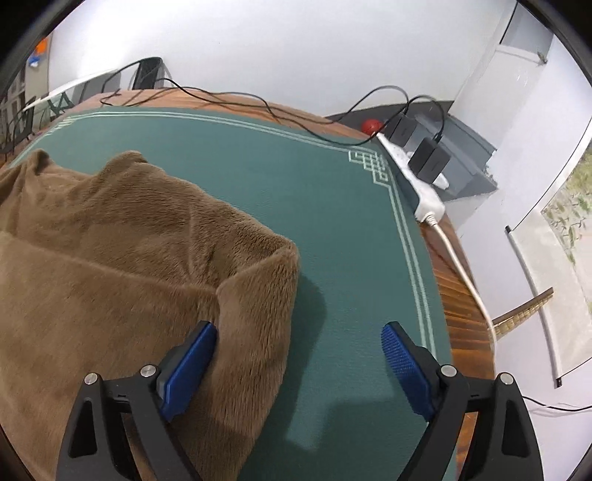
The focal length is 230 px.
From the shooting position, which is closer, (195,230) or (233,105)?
(195,230)

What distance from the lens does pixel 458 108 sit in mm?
1216

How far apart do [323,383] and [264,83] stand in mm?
1894

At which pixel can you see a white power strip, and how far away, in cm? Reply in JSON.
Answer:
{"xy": [425, 184], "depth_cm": 32.6}

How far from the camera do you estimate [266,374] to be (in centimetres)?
10.1

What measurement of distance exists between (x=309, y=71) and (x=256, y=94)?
44.7 cm

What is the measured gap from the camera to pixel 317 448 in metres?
0.11

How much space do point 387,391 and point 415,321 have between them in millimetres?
76

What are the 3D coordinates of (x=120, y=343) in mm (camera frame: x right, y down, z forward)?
(-100, 46, 92)

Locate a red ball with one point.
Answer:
(371, 126)

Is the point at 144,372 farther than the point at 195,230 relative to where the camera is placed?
No

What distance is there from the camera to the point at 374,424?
12.9 cm

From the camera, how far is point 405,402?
0.471 ft

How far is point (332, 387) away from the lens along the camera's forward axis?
140 mm

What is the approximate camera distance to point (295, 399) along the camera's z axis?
129 millimetres

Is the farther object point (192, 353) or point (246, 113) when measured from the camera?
point (246, 113)

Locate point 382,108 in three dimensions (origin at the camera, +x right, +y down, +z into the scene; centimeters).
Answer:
(66.8, -122.1, 144.4)

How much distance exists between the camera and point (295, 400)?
0.13m

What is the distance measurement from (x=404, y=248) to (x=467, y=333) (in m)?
0.13
